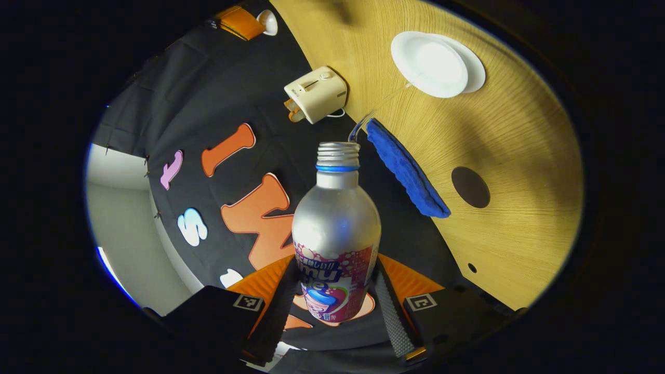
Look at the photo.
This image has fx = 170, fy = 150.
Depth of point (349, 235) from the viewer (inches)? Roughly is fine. The depth is 4 in.
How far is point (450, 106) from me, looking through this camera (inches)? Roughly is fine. The depth is 6 in.
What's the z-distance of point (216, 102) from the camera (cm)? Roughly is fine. Estimated at 51 cm.
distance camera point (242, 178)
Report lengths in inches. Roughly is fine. It's roughly 21 in from the lens.
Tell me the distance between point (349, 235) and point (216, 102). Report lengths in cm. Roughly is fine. Around 83 cm.
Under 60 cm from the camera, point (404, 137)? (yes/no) yes
